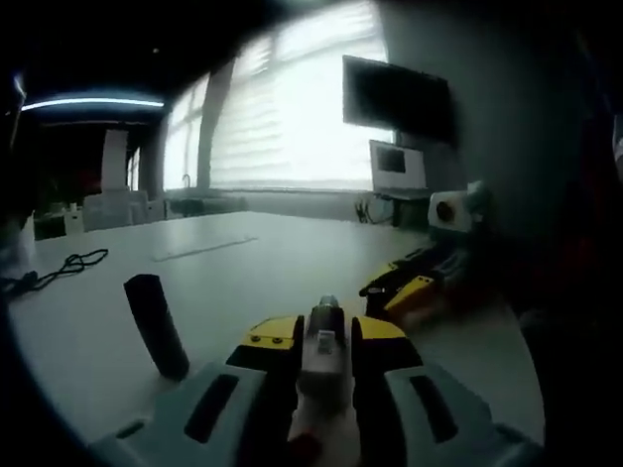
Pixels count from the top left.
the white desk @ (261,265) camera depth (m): 0.378
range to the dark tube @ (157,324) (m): 0.101
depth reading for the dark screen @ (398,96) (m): 0.771
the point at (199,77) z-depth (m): 2.331
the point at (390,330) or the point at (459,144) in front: point at (390,330)
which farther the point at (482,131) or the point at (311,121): point at (311,121)
